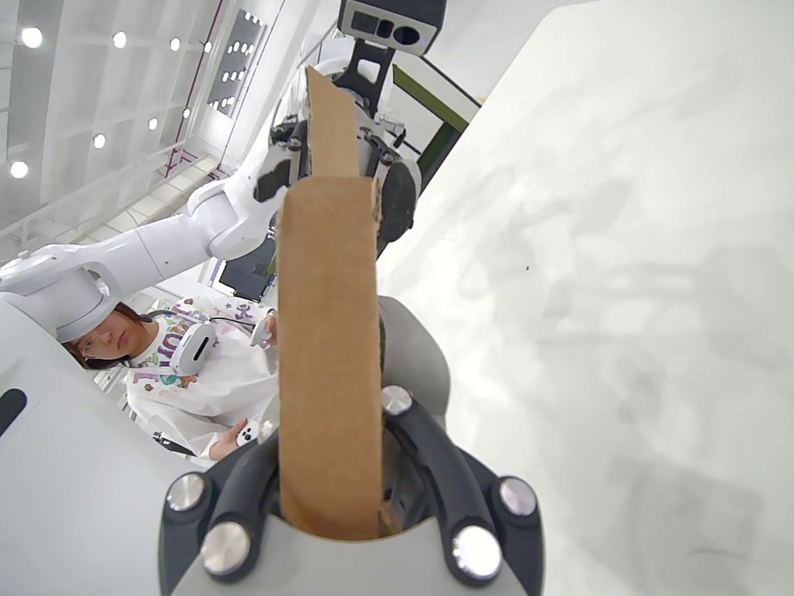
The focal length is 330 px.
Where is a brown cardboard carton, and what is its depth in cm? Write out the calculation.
Pixel: (330, 375)
Edges: (279, 304), (377, 303)
Size in the image = √((377 - 279)² + (304 - 303)²) = 98 px
Actual size ≈ 2.2 cm
Distance = focal length × actual size / size in the image = 330 × 2.2 / 98 = 7.4 cm
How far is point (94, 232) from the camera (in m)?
4.955
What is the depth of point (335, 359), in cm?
7.5
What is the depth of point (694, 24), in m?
0.245
